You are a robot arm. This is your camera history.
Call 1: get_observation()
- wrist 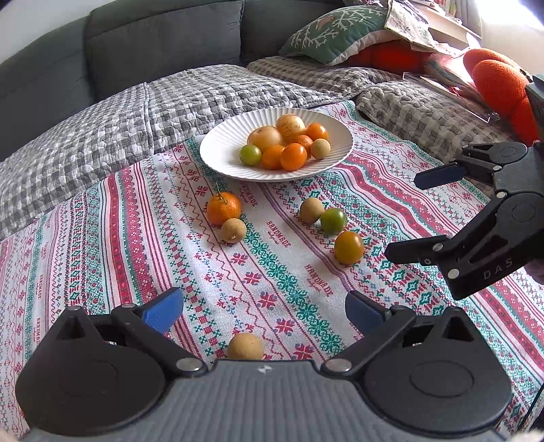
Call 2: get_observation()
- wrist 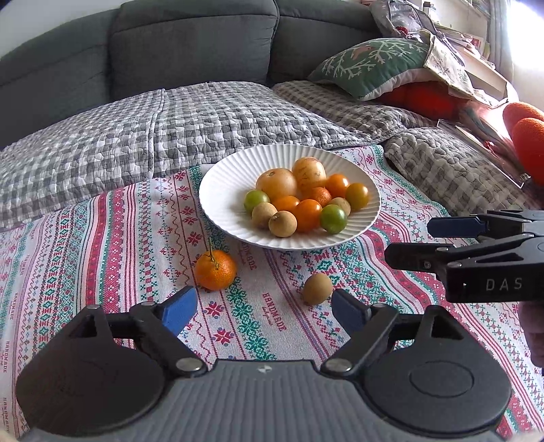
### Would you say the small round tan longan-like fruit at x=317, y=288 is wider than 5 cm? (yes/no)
No

